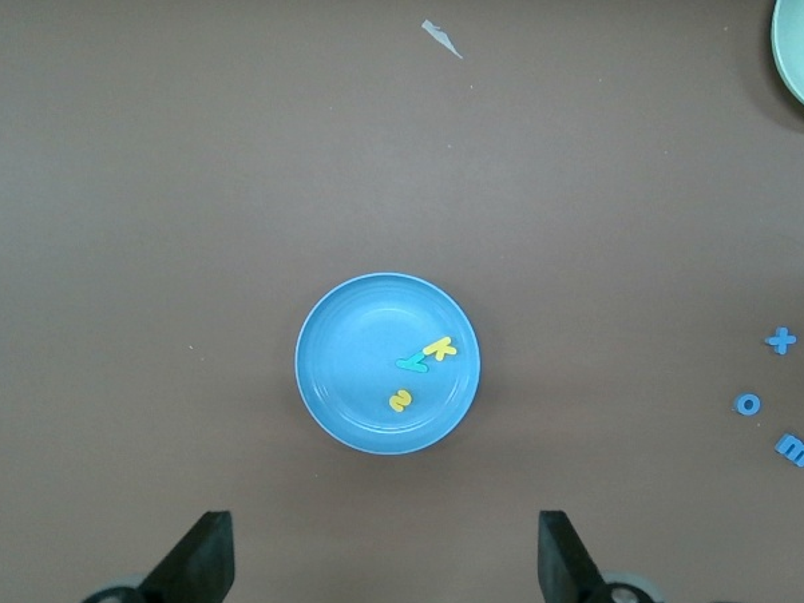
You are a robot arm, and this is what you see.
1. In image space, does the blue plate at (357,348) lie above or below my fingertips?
Above.
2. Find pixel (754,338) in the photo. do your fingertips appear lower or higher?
Lower.
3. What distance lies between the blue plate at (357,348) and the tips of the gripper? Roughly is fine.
About 41 cm.
